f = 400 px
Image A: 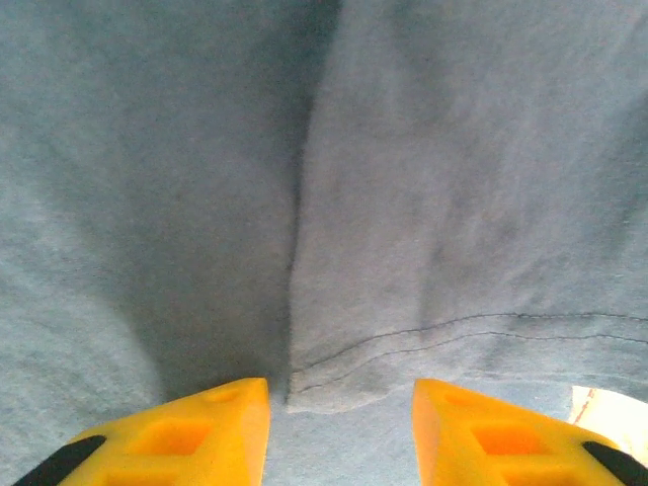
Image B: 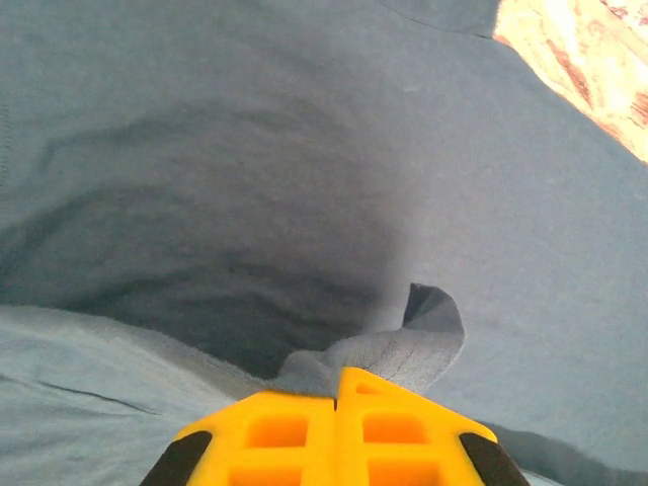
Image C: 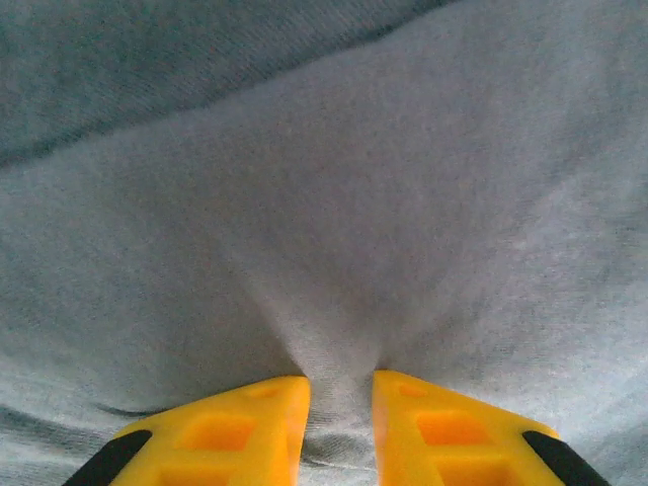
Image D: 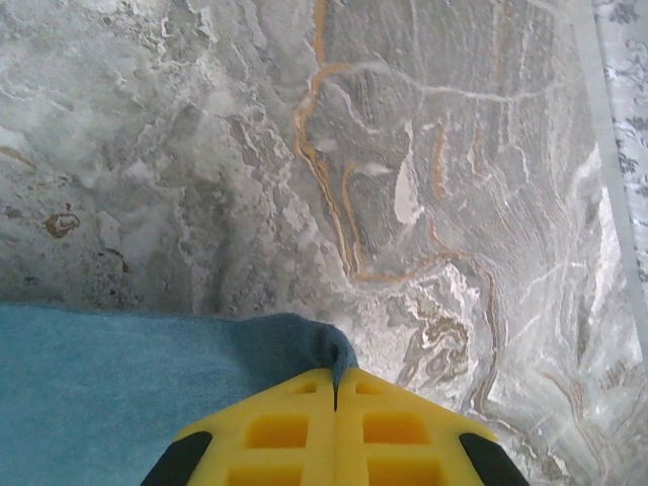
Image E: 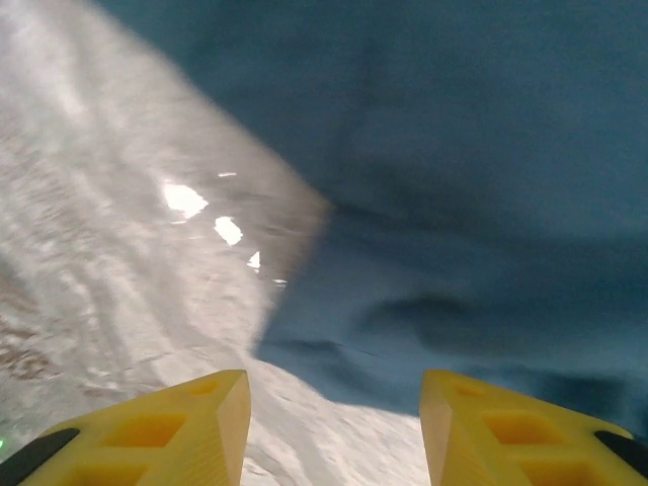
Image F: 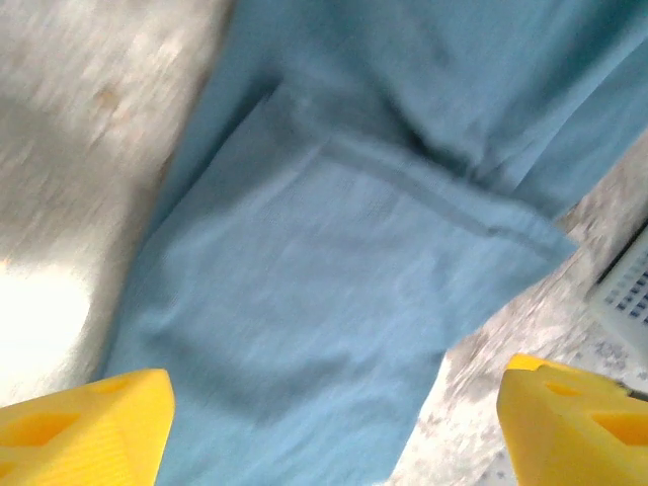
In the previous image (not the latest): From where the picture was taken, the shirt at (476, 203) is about 11.3cm away.
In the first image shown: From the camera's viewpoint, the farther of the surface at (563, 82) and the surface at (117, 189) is the surface at (563, 82).
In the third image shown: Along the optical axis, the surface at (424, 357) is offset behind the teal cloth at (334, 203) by 2.4cm.
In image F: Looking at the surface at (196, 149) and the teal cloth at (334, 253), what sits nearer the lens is the surface at (196, 149).
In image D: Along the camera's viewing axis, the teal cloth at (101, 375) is 13.1cm out.
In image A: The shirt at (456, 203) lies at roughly 9.5cm from the camera.
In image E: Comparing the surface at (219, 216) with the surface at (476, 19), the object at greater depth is the surface at (219, 216).
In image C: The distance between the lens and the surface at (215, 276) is 7.0cm.
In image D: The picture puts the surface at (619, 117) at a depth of 20.1cm.
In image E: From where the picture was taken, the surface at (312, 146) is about 11.1cm away.
